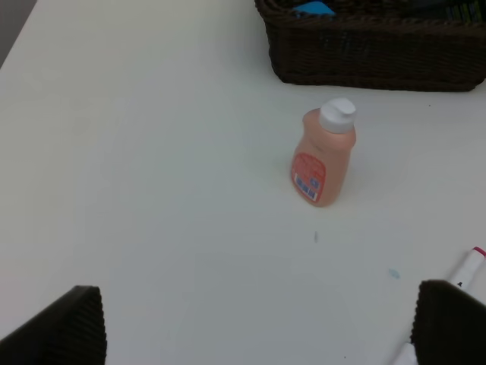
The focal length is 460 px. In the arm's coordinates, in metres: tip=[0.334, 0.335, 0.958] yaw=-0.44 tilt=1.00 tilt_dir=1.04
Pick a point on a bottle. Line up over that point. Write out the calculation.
Bottle: at (325, 154)
Spot straight below the gripper: below the image
Error right in the image ≈ 0.084 m
Error up in the image ≈ 0.187 m
Image right, in the arm's axes = (cos(yaw), sin(yaw)) = (cos(-0.44), sin(-0.44)) = (0.905, -0.426)
Image up, in the arm's axes = (-sin(yaw), cos(yaw)) = (0.426, 0.905)
Move = error right × image right + error up × image up = 0.084 × (0.905, -0.426) + 0.187 × (0.426, 0.905) = (0.156, 0.133) m
New position = tip + move = (0.334, 0.335) + (0.156, 0.133) = (0.490, 0.468) m
Length of the move = √(0.156² + 0.133²) = 0.205 m
Lined up to begin with (within 0.02 m)? 0.205 ≥ 0.02, so no
